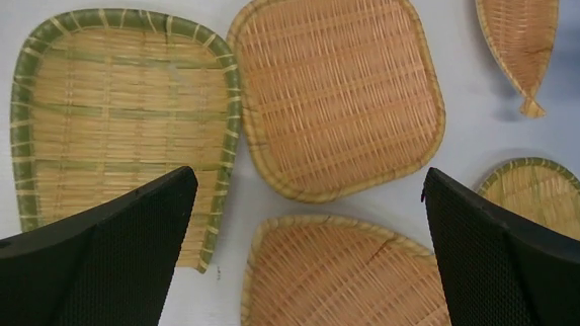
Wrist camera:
- For someone standing behind the camera and looking the same way, is the green-edged woven tray seen at column 536, row 188 to their right or left?
- right
- Moving sideways at a steady speed, the rounded-square woven tray seen at column 125, row 94 would exit the picture slowest by heading which way, right or left?
- right
